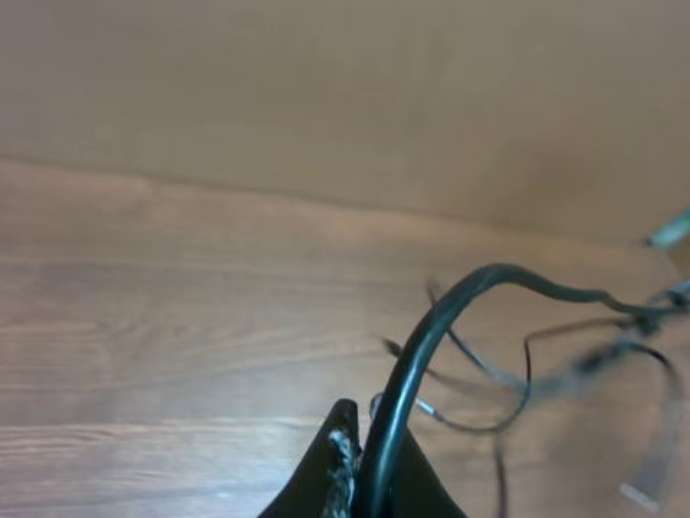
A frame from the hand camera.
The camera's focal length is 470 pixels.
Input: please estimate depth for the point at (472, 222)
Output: 905 millimetres
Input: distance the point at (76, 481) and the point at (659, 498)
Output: 769 millimetres
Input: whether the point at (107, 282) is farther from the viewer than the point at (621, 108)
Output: nope
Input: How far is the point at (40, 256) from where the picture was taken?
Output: 611 millimetres
